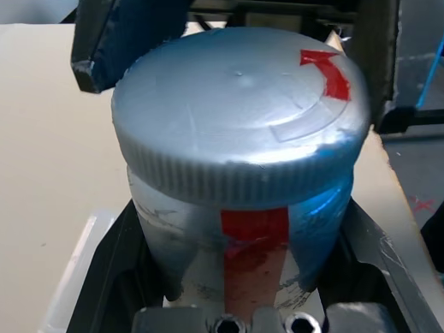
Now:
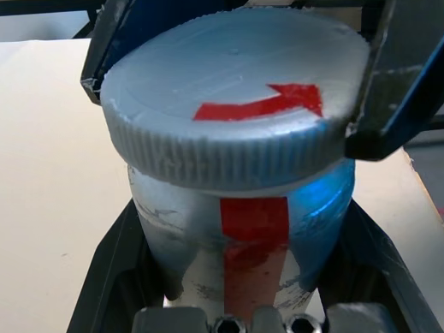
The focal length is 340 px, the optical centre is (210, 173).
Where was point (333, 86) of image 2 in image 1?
moved
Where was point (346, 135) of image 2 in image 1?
moved
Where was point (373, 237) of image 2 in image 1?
on the gripper
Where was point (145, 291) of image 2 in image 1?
on the gripper
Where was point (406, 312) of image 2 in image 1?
on the gripper
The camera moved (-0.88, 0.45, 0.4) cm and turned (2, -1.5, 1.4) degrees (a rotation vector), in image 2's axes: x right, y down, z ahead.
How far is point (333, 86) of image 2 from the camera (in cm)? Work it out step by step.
In image 1: it moved, so can't triangulate
Depth: about 6.1 cm
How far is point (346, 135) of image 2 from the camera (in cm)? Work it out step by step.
In image 1: it moved, so can't triangulate
Depth: about 5.6 cm
